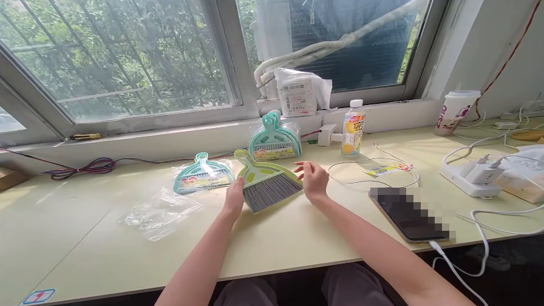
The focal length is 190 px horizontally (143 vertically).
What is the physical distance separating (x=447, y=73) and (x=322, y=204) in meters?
0.83

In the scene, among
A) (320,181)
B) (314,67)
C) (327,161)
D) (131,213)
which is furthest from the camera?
(314,67)

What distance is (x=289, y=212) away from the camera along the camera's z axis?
402mm

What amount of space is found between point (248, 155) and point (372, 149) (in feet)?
1.48

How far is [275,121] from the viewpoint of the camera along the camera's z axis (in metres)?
0.63

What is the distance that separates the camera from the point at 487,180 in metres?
0.40

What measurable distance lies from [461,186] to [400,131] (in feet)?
1.63

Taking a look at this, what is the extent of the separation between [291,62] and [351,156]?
55.5cm

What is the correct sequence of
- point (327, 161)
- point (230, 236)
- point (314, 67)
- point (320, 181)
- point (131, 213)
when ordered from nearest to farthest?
point (230, 236) < point (320, 181) < point (131, 213) < point (327, 161) < point (314, 67)

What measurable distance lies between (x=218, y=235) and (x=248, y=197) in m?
0.12

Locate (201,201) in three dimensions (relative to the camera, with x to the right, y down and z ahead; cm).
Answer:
(-17.7, 16.1, 47.3)

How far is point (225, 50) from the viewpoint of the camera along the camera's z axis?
692mm

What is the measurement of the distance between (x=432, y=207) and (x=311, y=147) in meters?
0.45

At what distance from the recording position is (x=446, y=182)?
454mm

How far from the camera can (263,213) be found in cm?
39.4

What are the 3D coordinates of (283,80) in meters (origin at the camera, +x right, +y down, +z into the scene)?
(0.040, -0.308, 0.676)

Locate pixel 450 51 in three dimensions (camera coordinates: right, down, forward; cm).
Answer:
(61.0, -45.4, 71.1)

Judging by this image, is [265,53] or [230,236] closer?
[230,236]

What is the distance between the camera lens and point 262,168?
1.579ft

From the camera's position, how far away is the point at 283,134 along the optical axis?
2.100 ft

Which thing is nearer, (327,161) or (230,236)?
(230,236)

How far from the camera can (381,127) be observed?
83.3cm
